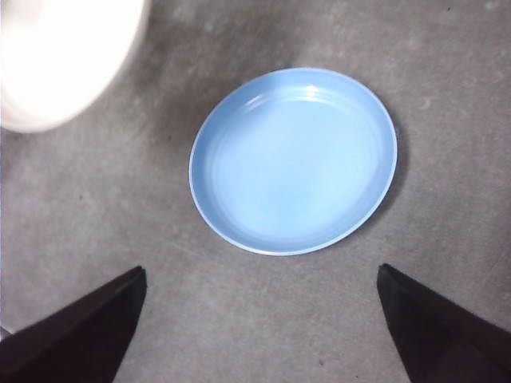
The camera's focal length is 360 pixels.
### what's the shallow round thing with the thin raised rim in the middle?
a plate

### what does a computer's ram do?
it holds the data and programs the computer is using right now so they can be reached quickly.

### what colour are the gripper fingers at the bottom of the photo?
the gripper fingers are black.

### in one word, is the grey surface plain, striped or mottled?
mottled

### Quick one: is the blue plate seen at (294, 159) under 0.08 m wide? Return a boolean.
false

